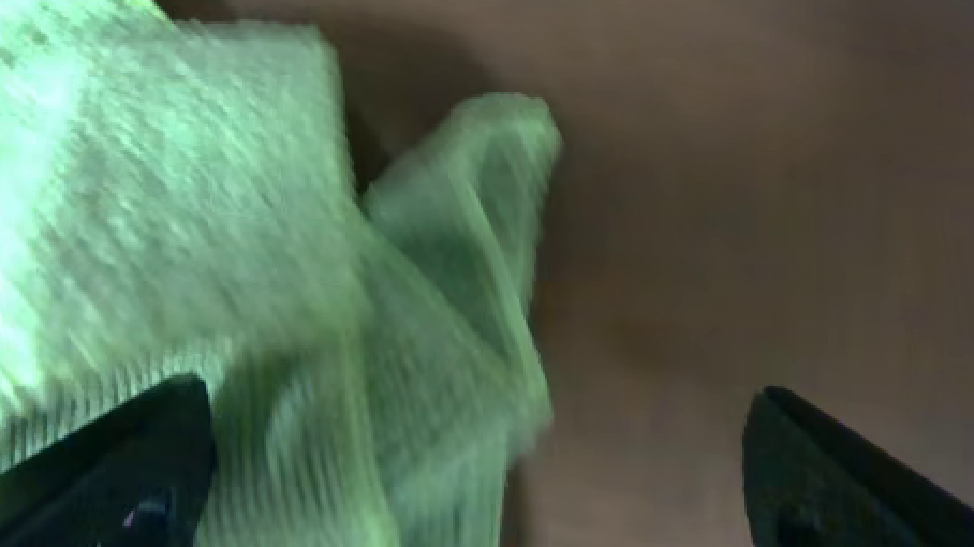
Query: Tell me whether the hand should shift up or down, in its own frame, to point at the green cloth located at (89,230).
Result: Move the gripper up.
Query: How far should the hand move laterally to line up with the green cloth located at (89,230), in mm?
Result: I'd say 54 mm to the left.
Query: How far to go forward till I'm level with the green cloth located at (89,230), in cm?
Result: 1.2 cm in the pointing direction.
